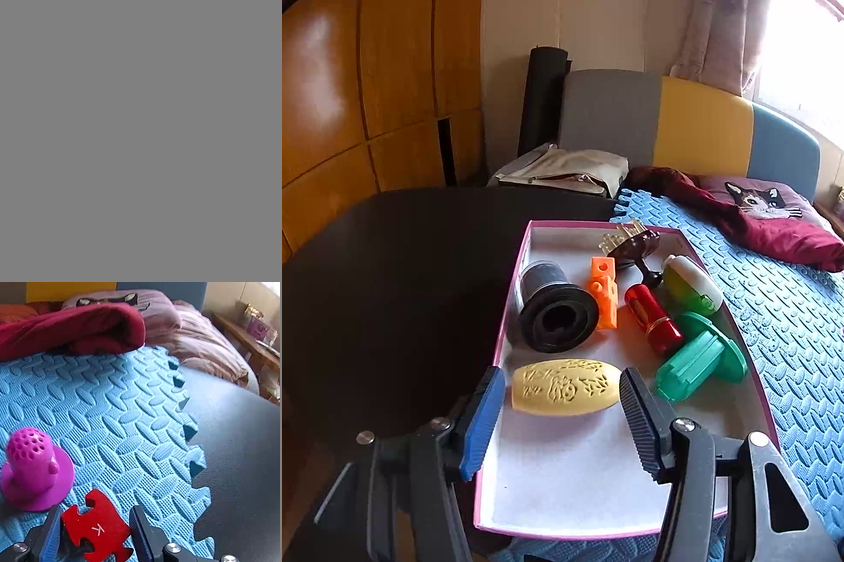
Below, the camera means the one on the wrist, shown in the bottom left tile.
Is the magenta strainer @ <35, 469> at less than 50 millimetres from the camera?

nope

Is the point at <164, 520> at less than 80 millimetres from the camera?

nope

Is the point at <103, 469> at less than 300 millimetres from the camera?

yep

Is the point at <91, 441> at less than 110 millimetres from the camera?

nope

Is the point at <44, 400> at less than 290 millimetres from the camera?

yep

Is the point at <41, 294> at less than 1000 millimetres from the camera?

yep

